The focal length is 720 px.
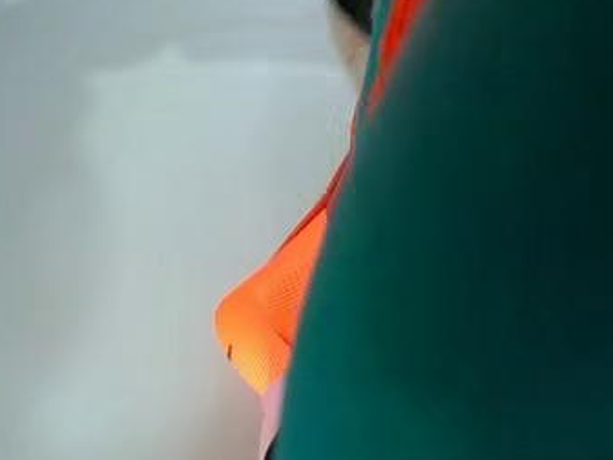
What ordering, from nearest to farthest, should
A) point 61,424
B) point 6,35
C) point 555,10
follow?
point 555,10, point 61,424, point 6,35

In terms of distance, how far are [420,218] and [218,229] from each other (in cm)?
24.2

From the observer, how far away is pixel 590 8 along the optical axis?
0.166 ft

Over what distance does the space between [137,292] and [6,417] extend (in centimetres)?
6.3

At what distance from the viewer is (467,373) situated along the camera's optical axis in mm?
59

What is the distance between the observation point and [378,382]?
0.207 feet

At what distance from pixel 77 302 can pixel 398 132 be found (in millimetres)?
249

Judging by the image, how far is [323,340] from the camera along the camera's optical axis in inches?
2.65

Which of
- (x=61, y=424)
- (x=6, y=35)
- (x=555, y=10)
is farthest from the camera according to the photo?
(x=6, y=35)

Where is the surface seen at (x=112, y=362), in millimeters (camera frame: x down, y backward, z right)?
(49, -273, -71)

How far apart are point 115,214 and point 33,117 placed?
0.07 m

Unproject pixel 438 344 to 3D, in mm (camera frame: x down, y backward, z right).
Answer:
(10, -60, 11)

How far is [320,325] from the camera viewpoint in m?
0.07

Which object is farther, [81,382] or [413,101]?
[81,382]

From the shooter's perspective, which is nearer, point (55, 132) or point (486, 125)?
point (486, 125)

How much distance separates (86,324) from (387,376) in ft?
0.79

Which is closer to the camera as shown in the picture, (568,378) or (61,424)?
(568,378)

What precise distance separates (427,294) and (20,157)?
0.986ft

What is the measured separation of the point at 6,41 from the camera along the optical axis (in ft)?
1.18

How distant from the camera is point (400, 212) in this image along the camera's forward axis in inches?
2.42

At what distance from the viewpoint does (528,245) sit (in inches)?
2.19

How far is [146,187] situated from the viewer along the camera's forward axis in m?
0.31

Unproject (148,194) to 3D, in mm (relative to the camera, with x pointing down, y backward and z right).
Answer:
(-15, -311, -66)
